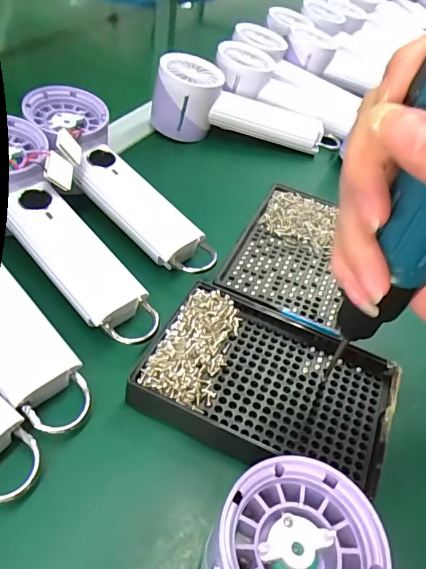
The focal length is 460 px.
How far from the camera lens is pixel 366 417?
0.25m

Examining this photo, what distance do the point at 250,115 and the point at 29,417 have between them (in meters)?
0.34

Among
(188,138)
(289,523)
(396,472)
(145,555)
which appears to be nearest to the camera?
(289,523)

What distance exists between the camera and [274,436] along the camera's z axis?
238mm

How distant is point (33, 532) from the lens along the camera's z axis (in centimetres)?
21.0

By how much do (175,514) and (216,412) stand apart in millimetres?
53

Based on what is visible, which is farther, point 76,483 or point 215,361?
point 215,361

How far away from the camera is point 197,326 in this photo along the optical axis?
267 mm

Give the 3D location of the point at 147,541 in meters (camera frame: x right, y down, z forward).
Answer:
(-0.031, 0.121, 0.214)

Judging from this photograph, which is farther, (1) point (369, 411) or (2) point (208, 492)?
(1) point (369, 411)

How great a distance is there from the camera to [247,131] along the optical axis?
0.46 m

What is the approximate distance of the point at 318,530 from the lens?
17.8 centimetres

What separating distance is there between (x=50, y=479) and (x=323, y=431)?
141mm

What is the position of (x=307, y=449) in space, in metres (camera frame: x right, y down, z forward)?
(0.049, 0.085, 0.236)

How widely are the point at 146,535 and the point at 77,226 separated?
0.624 ft

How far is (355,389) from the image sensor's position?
266 millimetres

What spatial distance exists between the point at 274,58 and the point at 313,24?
11.5cm

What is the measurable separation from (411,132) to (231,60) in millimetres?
359

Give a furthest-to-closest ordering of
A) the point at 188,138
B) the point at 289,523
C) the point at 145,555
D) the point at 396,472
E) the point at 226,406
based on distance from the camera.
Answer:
the point at 188,138
the point at 396,472
the point at 226,406
the point at 145,555
the point at 289,523

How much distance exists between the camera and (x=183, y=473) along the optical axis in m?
0.23

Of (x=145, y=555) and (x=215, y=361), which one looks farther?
(x=215, y=361)

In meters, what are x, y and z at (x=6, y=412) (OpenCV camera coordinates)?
(-0.101, 0.063, 0.223)

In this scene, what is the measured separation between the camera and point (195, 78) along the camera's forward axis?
1.405ft
